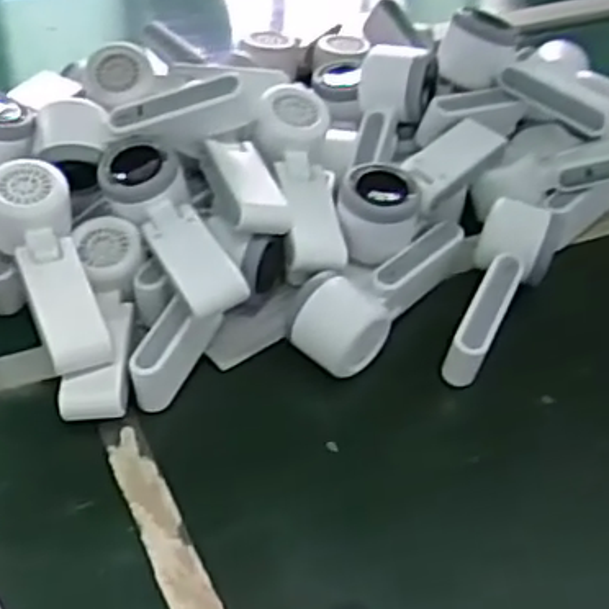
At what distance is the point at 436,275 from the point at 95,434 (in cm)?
27.8

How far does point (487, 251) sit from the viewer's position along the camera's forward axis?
2.260ft

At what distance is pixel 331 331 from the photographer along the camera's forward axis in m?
0.614

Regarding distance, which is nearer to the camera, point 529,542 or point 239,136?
point 529,542

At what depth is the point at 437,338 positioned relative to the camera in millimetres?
640

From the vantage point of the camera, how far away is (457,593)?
24.73 inches

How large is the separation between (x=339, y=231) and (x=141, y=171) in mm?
147

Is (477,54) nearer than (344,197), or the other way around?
(344,197)

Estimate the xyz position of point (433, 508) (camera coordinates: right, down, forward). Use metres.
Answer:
(0.089, 0.141, 0.632)

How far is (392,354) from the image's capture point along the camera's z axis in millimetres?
645

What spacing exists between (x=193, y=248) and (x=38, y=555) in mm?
224

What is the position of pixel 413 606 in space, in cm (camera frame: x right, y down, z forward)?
(7.8, 21.6, 65.0)

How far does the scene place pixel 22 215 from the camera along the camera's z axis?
24.43 inches

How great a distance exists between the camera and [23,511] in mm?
522

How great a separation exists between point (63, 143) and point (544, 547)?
17.13 inches

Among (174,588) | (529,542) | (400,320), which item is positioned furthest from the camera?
(400,320)

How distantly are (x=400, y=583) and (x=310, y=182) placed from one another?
301mm

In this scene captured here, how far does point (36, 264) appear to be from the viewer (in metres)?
0.604

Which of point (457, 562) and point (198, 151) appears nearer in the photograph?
point (457, 562)

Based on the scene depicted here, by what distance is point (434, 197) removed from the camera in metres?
0.693

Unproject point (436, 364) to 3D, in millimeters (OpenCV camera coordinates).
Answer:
(92, 42, 644)

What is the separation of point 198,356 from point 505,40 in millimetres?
378

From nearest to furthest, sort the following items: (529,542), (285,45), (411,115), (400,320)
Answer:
(529,542)
(400,320)
(411,115)
(285,45)
